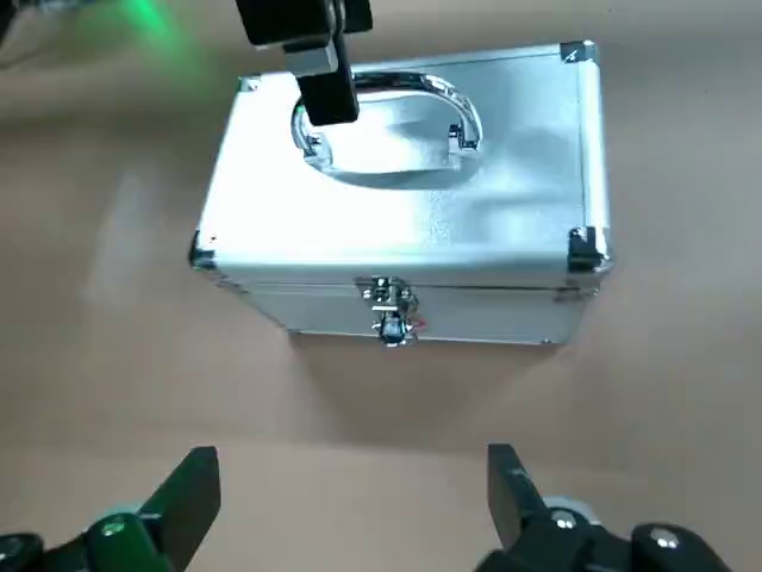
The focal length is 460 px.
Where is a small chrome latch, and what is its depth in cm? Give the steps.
Location: (389, 297)
Endpoints: (376, 314), (416, 299)
Span in the image = √((416 - 376)² + (314 - 299)²) = 43 px
Actual span ≈ 2.8 cm
Depth = focal length × actual span / span in the image = 460 × 2.8 / 43 = 30.0 cm
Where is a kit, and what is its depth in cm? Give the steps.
Location: (445, 215)
Endpoints: (202, 218), (606, 189)
Span in the image = √((606 - 202)² + (218 - 189)²) = 405 px
Actual span ≈ 24.0 cm
Depth = focal length × actual span / span in the image = 460 × 24.0 / 405 = 27.3 cm
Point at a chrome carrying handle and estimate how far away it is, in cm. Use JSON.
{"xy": [467, 134], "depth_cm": 25.8}
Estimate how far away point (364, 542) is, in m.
0.35
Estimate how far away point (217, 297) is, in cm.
46.0
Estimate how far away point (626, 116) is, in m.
0.43
